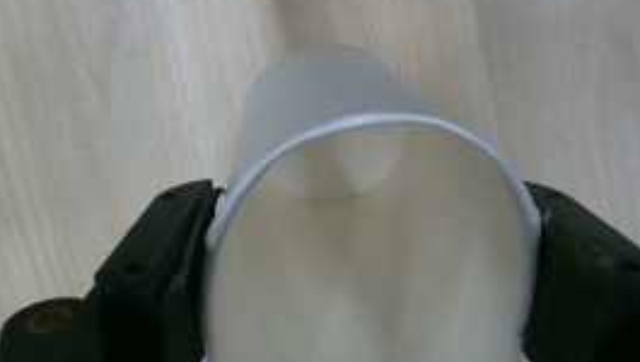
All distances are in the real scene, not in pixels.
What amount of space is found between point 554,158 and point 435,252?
0.10 m

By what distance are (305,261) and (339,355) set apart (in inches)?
1.60

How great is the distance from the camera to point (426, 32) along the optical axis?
19.7cm

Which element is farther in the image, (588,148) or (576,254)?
(588,148)

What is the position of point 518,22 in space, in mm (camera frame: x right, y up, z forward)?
(73, 58, 194)

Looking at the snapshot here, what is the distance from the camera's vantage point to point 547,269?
0.08 m

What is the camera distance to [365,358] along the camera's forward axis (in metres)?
0.11

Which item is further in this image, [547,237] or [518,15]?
[518,15]

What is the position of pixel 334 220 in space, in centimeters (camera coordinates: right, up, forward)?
(0.5, -1.3, 16.5)

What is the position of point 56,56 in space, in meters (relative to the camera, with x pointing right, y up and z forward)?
(-0.107, 0.050, 0.210)

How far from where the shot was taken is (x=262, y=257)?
13.2 cm

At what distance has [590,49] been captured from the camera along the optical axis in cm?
19.3

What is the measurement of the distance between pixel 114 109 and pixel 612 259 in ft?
0.62

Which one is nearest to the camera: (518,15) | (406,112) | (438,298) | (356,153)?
(406,112)

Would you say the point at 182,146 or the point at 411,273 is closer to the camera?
the point at 411,273

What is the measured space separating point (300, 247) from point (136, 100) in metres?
0.10

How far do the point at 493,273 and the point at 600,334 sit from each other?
25mm

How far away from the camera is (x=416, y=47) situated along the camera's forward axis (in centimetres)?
19.8

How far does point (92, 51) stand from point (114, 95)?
0.02 meters

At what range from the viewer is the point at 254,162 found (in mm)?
73

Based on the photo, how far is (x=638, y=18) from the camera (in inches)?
7.47

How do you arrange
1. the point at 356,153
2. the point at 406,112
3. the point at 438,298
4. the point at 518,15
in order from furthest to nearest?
the point at 518,15 > the point at 356,153 > the point at 438,298 > the point at 406,112

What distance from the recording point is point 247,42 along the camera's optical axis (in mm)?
203
